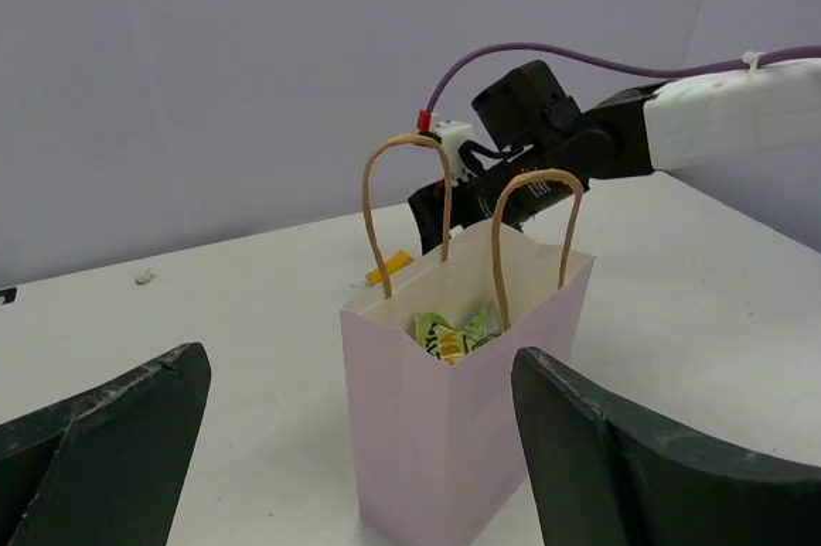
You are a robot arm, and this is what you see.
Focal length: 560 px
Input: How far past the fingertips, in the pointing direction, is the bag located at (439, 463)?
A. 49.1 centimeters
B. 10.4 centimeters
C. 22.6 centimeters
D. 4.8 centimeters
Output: D
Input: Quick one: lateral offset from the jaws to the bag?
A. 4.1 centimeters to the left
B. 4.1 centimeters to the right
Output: B
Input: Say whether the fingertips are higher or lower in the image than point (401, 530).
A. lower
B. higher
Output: B
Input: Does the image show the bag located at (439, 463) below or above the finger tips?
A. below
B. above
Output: A
